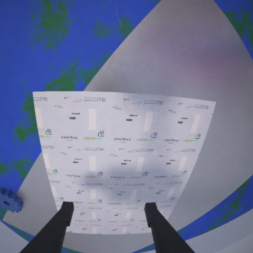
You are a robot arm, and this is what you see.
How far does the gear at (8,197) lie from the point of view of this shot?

20.4 cm.

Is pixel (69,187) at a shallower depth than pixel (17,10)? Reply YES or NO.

NO.

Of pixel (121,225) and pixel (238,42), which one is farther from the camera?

Pixel (121,225).

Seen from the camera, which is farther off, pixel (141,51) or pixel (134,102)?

Pixel (134,102).

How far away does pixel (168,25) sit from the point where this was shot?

13.7 cm.

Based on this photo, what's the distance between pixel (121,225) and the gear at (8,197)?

21.3 cm.

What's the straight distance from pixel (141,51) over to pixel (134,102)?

5.3 cm.

